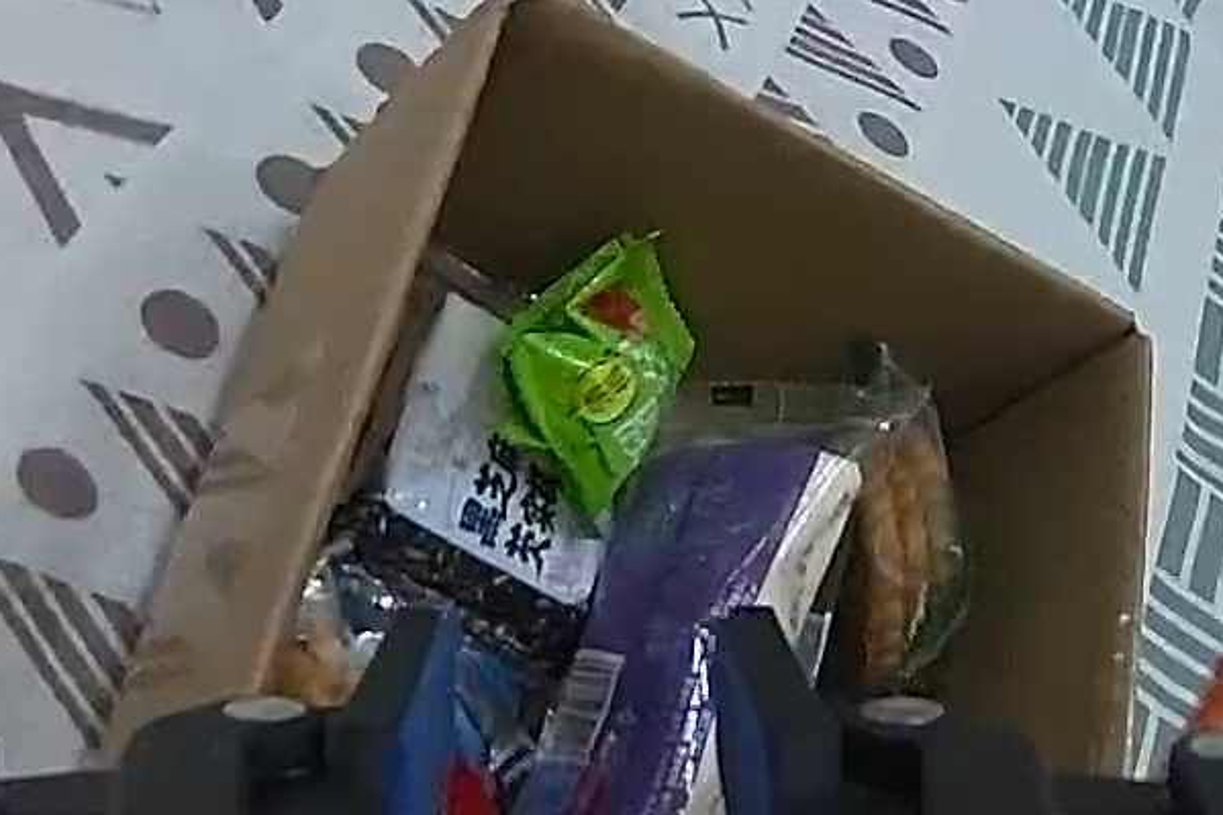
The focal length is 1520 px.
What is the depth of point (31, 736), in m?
0.26
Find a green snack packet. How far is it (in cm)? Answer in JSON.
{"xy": [593, 352], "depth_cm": 28.1}
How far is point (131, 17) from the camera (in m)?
0.34
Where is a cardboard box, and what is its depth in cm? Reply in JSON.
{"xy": [548, 131], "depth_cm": 28.8}
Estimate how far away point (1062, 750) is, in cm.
25.6
